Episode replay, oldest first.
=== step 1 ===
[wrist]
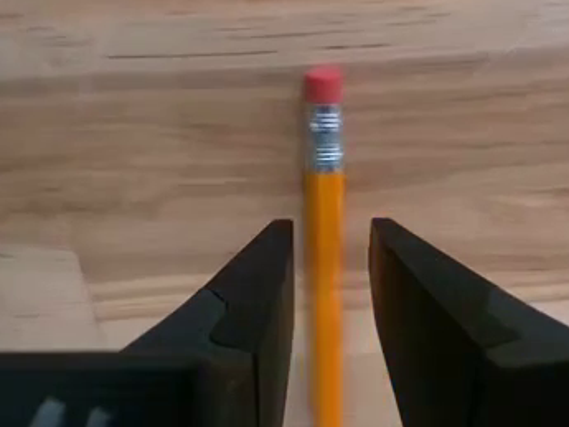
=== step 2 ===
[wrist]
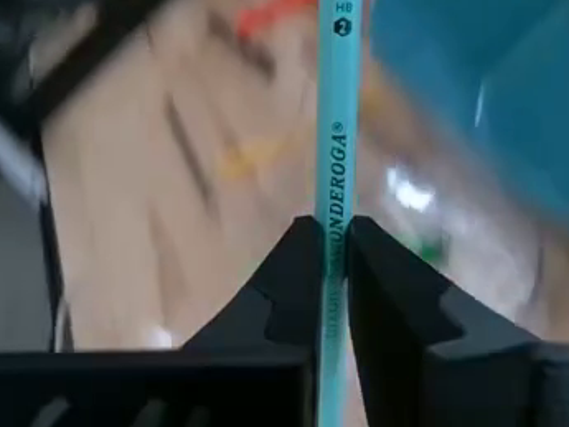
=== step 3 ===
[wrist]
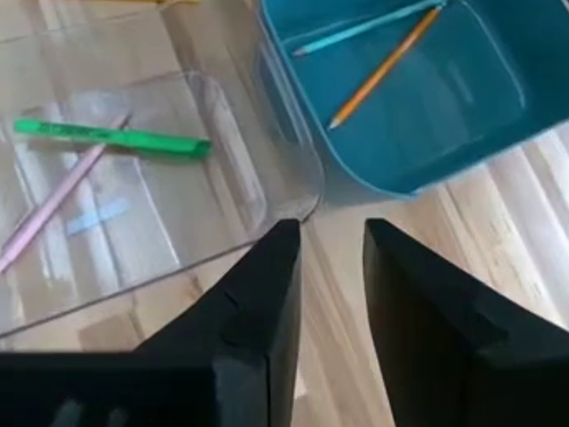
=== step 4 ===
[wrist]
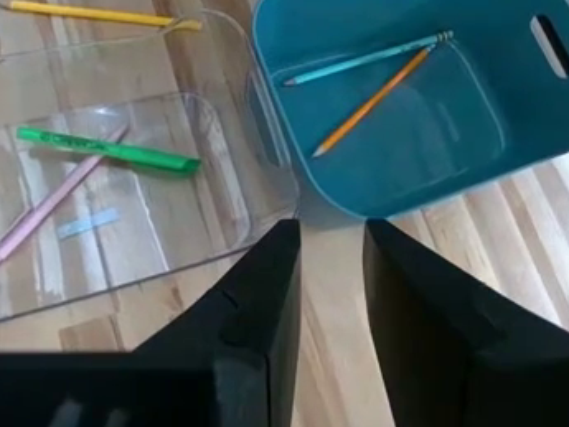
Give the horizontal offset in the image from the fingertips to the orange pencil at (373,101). 0.069m to the right.
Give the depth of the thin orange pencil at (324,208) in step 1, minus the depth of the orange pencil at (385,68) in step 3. -0.364m.
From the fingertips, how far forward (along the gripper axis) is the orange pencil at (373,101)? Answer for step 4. ~0.392m.
